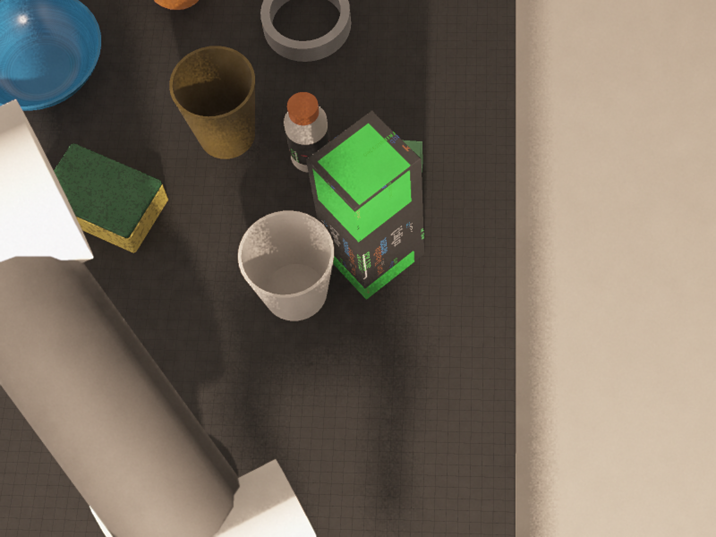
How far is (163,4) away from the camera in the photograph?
144.8cm

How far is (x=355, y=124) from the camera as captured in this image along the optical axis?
117.9cm

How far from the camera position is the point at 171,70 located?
1443 mm

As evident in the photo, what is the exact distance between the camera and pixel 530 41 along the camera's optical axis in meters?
2.363

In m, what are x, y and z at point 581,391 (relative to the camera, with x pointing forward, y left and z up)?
(2.088, -0.345, -0.190)

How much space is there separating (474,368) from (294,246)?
21.0 centimetres

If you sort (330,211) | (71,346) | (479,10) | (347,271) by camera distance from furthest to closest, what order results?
(479,10), (347,271), (330,211), (71,346)

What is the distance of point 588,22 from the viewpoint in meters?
2.372

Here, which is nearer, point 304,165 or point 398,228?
point 398,228

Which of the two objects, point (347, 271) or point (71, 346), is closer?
point (71, 346)

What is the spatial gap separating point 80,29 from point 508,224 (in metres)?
0.507

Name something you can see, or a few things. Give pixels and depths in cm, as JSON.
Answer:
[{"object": "bottle", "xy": [305, 128], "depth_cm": 131.2}, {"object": "box", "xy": [370, 202], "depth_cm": 115.5}]

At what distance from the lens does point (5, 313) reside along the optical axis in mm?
644

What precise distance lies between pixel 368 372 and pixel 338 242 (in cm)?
12.9

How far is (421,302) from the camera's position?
1312 millimetres

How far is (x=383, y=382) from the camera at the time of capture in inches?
50.40

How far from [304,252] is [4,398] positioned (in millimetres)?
321

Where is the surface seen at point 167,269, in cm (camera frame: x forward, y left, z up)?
(134.4, 18.9, -0.1)
